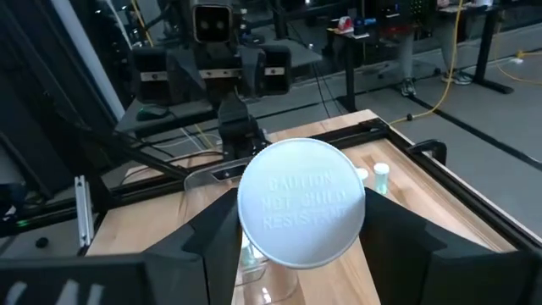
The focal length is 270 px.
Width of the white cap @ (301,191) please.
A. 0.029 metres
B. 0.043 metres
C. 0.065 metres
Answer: B
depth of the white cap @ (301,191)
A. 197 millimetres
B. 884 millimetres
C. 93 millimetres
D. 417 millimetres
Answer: C
